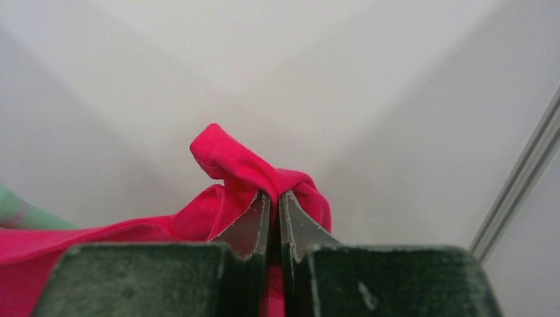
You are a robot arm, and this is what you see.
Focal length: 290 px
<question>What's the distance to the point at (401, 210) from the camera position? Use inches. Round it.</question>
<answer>Depth: 24 inches.</answer>
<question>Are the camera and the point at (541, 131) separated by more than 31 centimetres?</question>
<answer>Yes.</answer>
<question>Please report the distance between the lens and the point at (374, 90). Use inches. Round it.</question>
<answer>Roughly 20 inches from the viewpoint.</answer>
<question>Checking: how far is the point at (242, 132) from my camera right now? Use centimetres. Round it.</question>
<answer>The point at (242, 132) sits about 57 centimetres away.</answer>
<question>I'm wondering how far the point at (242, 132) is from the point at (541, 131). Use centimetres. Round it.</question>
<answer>Straight line: 52 centimetres.</answer>
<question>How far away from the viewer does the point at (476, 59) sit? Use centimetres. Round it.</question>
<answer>It's 46 centimetres away.</answer>
